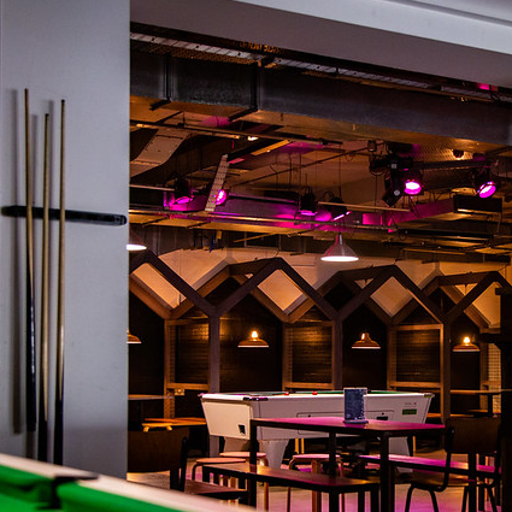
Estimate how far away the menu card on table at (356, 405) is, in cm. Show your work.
Edges: (355, 387), (355, 423)
Physical span: about 25.5 cm
Apparent span = 423 - 387 = 36 px
Focal length: about 1020 px
Depth = focal length * physical span / apparent span = 1020 * 25.5 / 36 = 722.5 cm
